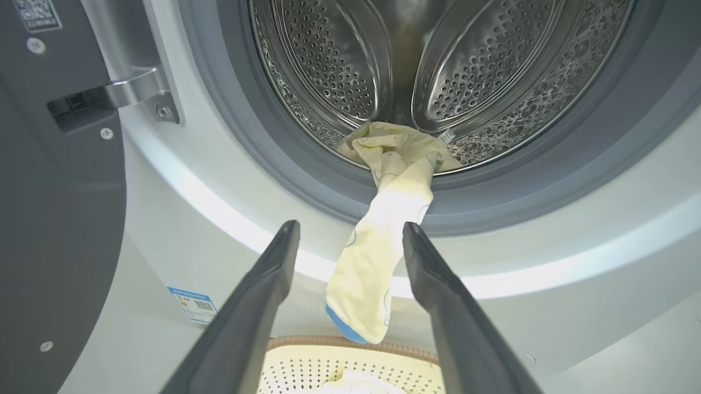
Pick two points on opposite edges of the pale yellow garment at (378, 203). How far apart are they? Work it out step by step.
Actual size ≈ 21.3 cm
Edge pixels: (331, 308), (412, 128)
Size in the image = √((412 − 331)² + (308 − 128)²) = 197 px
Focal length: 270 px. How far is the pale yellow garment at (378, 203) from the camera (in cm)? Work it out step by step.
Depth = focal length × actual size / size in the image = 270 × 21.3 / 197 = 29.2 cm
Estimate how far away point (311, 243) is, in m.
0.280
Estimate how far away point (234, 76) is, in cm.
18.2
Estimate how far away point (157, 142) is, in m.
0.214
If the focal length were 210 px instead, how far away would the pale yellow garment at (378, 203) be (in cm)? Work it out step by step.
Depth = focal length × actual size / size in the image = 210 × 21.3 / 197 = 22.7 cm
